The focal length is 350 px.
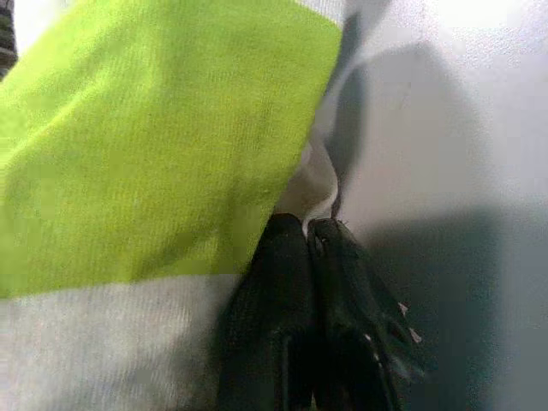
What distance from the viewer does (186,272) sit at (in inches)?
2.45

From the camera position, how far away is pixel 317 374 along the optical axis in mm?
62

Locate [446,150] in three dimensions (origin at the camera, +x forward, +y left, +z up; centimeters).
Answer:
(8.2, -4.0, 1.4)

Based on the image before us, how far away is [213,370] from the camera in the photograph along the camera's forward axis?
6.4 centimetres

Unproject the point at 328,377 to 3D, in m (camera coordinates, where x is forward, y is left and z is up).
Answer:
(0.062, -0.009, -0.030)

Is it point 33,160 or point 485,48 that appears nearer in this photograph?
point 33,160

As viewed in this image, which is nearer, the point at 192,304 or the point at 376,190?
the point at 192,304

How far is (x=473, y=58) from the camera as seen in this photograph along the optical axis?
8.0cm

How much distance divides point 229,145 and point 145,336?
3.6 cm

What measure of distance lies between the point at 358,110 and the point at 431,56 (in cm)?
2.4

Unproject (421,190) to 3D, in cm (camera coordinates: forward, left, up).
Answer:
(8.5, -3.6, 0.4)

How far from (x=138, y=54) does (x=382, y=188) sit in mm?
65

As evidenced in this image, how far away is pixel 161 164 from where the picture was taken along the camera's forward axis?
6.1cm

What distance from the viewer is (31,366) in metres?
0.05

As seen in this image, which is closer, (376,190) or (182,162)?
(182,162)

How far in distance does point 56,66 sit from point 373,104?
7.7 cm

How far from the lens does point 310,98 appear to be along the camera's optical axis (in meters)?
0.07

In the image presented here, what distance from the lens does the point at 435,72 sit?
0.285 feet

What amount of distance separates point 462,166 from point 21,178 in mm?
87

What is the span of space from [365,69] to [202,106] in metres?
0.06

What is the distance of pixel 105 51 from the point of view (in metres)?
0.06
